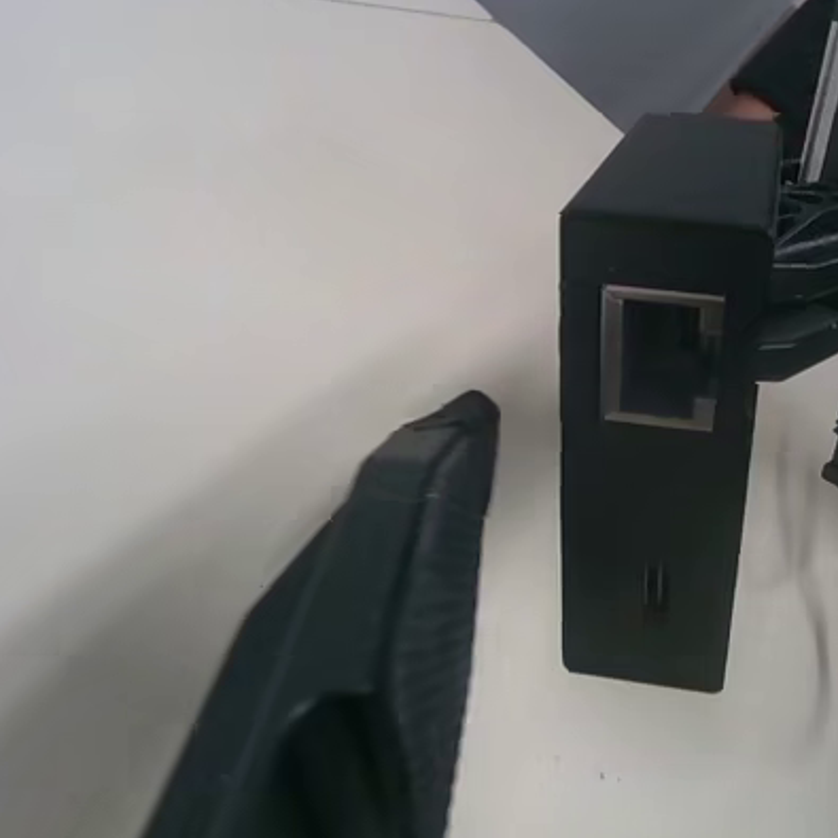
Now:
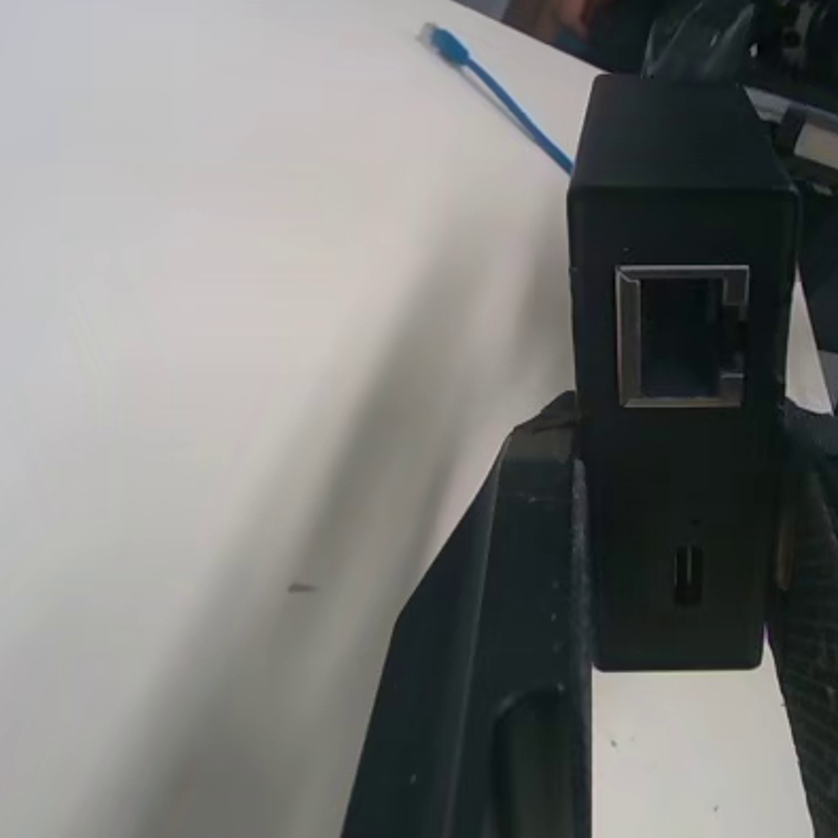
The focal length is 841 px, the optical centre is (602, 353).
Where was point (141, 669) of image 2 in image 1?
[227, 552]
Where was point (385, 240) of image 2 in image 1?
[516, 299]
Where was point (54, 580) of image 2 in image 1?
[183, 453]
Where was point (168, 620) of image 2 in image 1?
[260, 523]
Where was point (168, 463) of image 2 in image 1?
[297, 401]
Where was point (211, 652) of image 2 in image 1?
[284, 563]
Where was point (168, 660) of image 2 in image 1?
[250, 555]
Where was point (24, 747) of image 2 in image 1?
[122, 572]
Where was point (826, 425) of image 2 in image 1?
on the gripper
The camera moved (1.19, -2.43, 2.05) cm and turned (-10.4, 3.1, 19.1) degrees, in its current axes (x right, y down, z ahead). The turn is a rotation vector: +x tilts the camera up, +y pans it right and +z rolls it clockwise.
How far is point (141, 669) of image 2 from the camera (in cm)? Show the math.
Match in image 1: (227, 552)
Lens distortion: small
Without the rotation = (227, 552) rotated by (10.4, -3.1, -19.1) degrees = (248, 518)
Disparity in y = 518 - 669 = -151 px
Pixels from centre = 518 - 353 = 165 px
Depth = (focal length * move down - pixels from centre * move ahead) / disparity = (841 * (-2.43) - 165 * 2.05) / (-151) = (-2043.63 - 338.25) / (-151) = -2381.88 / (-151) = 15.8 cm
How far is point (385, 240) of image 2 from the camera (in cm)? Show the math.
Match in image 1: (516, 299)
Lens distortion: small
Without the rotation = (516, 299) rotated by (10.4, -3.1, -19.1) degrees = (428, 184)
Disparity in y = 184 - 240 = -56 px
Pixels from centre = 184 - 353 = -169 px
Depth = (focal length * move down - pixels from centre * move ahead) / disparity = (841 * (-2.43) - (-169) * 2.05) / (-56) = (-2043.63 - (-346.45)) / (-56) = -1697.18 / (-56) = 30.3 cm
